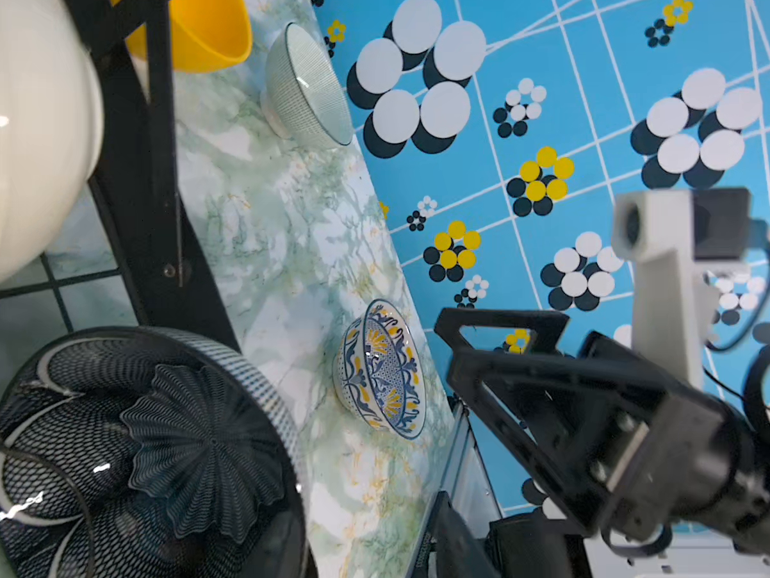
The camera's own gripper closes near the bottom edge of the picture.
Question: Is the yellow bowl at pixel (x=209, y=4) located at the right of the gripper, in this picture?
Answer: No

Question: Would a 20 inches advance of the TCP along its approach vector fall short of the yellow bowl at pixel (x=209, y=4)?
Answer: No

